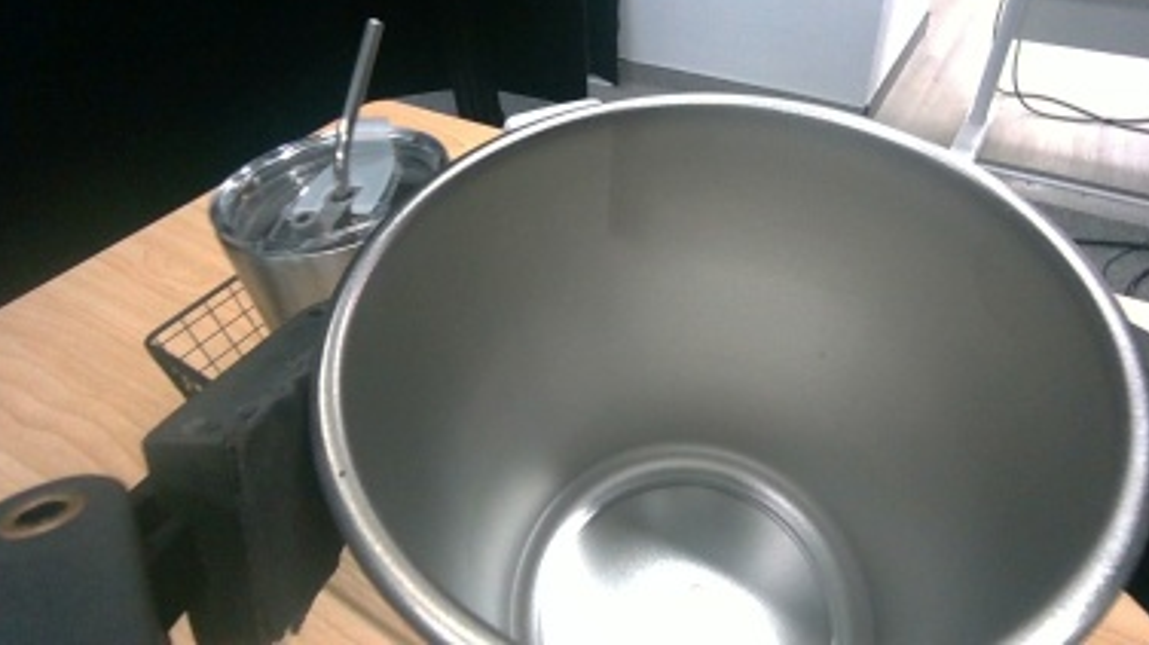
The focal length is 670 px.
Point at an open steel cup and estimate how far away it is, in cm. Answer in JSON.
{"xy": [725, 383], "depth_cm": 11.3}
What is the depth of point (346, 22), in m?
1.32
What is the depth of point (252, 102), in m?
1.17
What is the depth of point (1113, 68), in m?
2.11
